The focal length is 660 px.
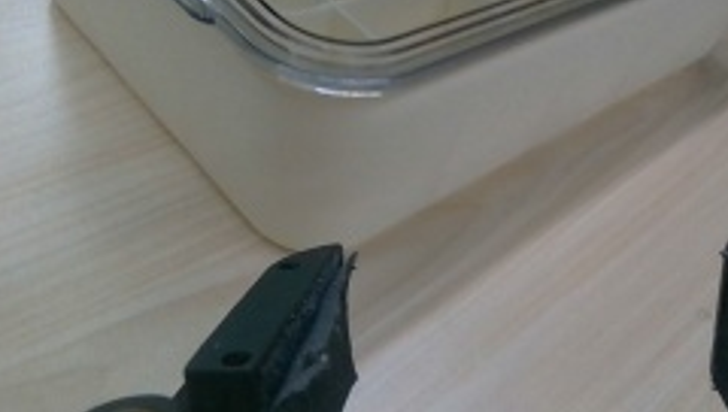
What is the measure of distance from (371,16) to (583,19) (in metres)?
0.081

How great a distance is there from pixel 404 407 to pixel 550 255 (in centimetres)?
8.3

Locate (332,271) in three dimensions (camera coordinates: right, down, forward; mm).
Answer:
(-4, 10, 97)

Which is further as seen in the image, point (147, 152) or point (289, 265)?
point (147, 152)

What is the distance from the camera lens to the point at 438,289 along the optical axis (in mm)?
220

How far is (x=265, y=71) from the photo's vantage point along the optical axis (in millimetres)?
156

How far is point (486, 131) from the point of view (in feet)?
0.723

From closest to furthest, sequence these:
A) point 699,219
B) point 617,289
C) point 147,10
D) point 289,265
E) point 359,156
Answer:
point 289,265 < point 359,156 < point 147,10 < point 617,289 < point 699,219

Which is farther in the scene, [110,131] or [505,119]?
[110,131]

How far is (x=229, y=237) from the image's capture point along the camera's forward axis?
0.223 m

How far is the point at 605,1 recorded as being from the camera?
0.651 ft

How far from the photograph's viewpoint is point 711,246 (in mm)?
250

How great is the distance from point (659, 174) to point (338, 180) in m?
0.162

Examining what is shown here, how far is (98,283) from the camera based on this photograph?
8.12 inches

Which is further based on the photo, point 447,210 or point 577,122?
point 577,122

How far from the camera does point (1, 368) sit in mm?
186

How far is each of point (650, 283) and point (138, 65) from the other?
196 mm

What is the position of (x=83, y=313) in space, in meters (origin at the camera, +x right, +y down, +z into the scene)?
(-0.078, 0.031, 0.199)

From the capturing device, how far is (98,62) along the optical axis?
26.9 centimetres

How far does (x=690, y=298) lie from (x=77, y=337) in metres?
0.204

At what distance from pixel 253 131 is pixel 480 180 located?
104mm

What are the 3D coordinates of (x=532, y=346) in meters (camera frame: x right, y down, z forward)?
(0.055, 0.046, 0.209)

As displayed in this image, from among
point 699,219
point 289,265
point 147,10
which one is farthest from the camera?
point 699,219
